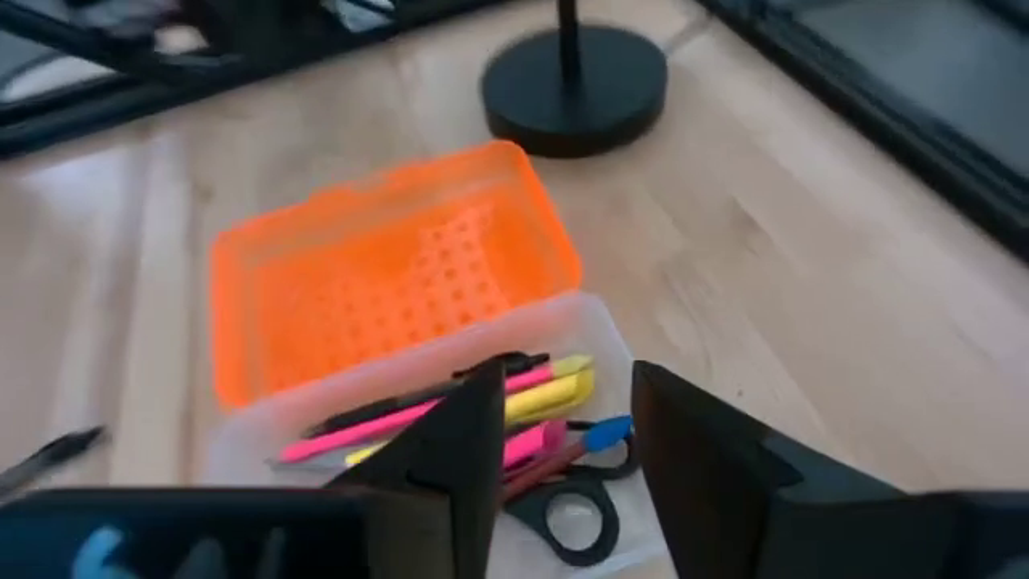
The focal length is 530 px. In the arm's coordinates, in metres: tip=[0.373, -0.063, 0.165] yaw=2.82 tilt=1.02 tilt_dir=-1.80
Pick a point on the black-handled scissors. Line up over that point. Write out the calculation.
Black-handled scissors: pixel (574, 513)
Where the gripper would land: (594, 543)
Offset right in the picture: about -0.008 m
Offset up in the picture: about 0.013 m
Picture right, in the arm's axes = (cos(yaw), sin(yaw)) = (cos(2.82), sin(2.82)) = (-0.949, 0.316)
Picture up, in the arm's axes = (-sin(yaw), cos(yaw)) = (-0.316, -0.949)
Move = offset right * picture right + offset up * picture up = -0.008 * (-0.949, 0.316) + 0.013 * (-0.316, -0.949) = (0.003, -0.015) m
Goal = tip + move = (0.373, -0.063) + (0.003, -0.015) = (0.376, -0.078) m
Length of the move = sqrt(0.003^2 + (-0.015)^2) = 0.015 m
Lined up before the move (within 0.02 m)? 0.015 < 0.02, so yes
